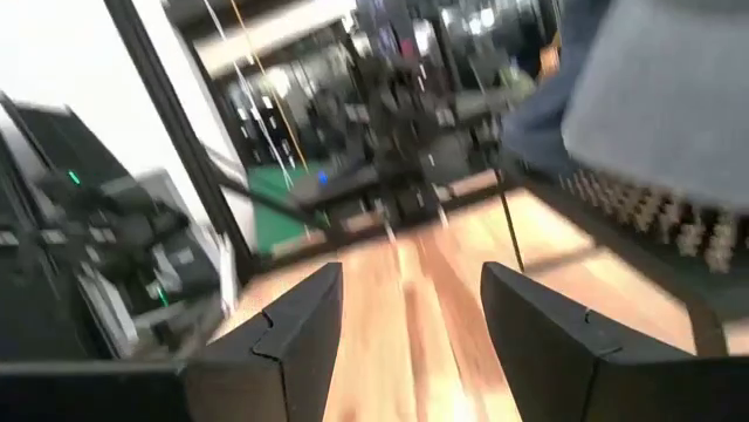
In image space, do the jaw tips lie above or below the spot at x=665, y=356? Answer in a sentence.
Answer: In the shot, the jaw tips are above the spot at x=665, y=356.
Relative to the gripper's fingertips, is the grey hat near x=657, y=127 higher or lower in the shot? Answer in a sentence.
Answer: The grey hat near x=657, y=127 is higher in the shot.
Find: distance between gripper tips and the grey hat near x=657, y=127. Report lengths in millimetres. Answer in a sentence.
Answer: Measured at the fingertips, my distance to the grey hat near x=657, y=127 is 147 mm.
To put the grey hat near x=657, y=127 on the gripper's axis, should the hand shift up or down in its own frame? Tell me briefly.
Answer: You'd move up.
